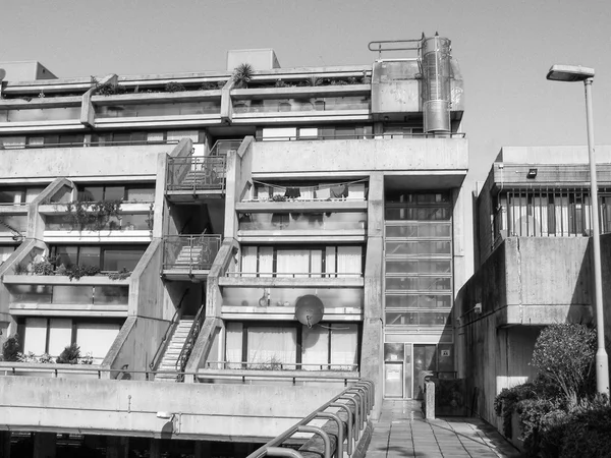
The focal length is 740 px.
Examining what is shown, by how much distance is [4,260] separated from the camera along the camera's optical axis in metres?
37.7

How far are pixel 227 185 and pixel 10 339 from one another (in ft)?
38.5

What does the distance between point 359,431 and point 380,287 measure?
15402mm

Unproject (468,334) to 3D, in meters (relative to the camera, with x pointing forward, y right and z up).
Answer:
(33.28, 7.30, -4.71)

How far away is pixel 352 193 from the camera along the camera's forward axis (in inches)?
1475

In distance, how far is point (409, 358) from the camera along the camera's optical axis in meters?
37.9

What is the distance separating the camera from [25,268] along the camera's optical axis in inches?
1357

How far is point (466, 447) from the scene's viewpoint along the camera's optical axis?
64.7 ft

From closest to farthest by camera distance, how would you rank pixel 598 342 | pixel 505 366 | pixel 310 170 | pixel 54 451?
pixel 598 342
pixel 505 366
pixel 54 451
pixel 310 170

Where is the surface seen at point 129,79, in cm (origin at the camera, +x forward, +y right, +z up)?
(4319, -1019, 865)

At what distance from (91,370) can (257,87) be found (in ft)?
65.2

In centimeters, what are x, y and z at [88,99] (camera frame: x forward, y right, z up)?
(4072, -1189, 710)

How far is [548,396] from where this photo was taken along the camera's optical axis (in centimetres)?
1848

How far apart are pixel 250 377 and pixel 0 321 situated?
1229cm

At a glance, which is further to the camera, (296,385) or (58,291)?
(58,291)

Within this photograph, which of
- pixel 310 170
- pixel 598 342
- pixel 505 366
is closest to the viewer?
pixel 598 342

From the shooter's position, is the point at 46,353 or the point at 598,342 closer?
the point at 598,342

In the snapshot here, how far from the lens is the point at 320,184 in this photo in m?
38.0

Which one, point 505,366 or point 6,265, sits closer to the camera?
point 505,366

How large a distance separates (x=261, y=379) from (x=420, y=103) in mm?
17348

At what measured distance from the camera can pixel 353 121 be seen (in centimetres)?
3988

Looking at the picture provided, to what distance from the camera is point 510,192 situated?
112 feet

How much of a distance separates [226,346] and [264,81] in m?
16.1
